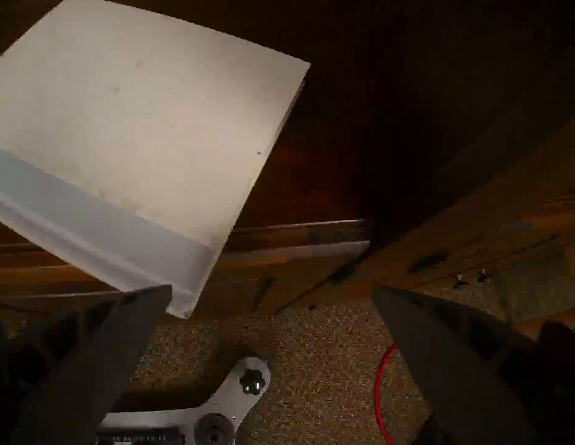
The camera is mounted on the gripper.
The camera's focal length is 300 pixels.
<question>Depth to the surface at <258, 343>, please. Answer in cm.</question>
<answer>about 86.5 centimetres</answer>
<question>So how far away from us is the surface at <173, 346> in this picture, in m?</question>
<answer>about 0.823 metres</answer>
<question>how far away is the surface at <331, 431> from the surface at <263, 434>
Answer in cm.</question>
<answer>about 19.2 centimetres</answer>
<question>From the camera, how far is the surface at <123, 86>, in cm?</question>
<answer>about 18.3 centimetres</answer>
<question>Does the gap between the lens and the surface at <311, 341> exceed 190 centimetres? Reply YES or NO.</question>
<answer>NO</answer>
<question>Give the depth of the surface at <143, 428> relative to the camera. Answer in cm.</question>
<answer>about 66.2 centimetres</answer>
